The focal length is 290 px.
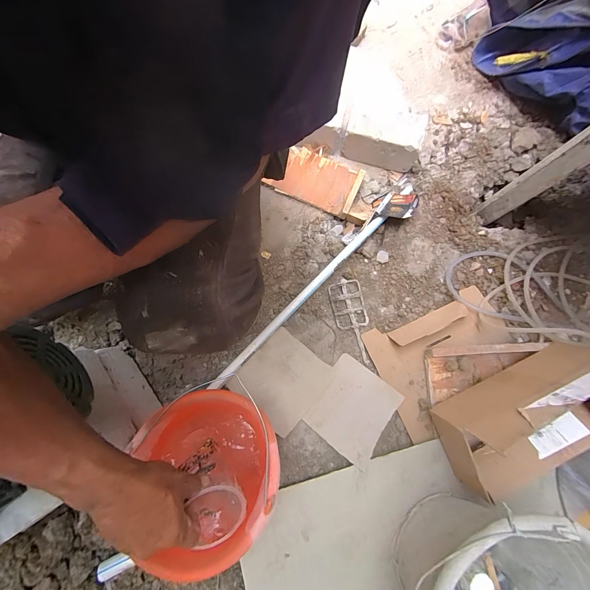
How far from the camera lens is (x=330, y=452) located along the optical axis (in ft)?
1.935

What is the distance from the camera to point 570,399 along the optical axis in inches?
17.27

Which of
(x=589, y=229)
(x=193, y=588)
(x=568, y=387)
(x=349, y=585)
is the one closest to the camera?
(x=568, y=387)

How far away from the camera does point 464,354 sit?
0.604 m

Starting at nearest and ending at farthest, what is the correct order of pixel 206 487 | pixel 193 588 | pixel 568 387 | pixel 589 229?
pixel 206 487
pixel 568 387
pixel 193 588
pixel 589 229

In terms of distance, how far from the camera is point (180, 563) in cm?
40.8

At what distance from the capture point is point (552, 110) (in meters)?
0.825

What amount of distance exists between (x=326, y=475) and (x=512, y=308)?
1.799ft

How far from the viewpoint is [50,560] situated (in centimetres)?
54.1

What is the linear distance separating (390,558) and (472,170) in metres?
0.907

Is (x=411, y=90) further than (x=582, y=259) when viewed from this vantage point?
Yes

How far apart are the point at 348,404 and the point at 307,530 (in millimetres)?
233

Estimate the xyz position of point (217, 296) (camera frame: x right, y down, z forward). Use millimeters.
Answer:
(-73, 1, 274)

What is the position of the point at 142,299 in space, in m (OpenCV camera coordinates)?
(-0.133, 0.004, 0.253)

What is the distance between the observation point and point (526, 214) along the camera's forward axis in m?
0.782

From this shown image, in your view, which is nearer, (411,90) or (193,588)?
(193,588)

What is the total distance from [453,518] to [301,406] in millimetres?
308

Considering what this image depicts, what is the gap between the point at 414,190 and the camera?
0.804 meters

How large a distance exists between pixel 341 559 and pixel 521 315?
61.3cm

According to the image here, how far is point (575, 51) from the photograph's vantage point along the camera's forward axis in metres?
0.732

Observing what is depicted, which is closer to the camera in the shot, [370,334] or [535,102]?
[370,334]

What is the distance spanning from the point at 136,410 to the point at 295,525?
358mm

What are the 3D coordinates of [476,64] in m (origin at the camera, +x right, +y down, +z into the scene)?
(0.560, -0.712, 0.901)
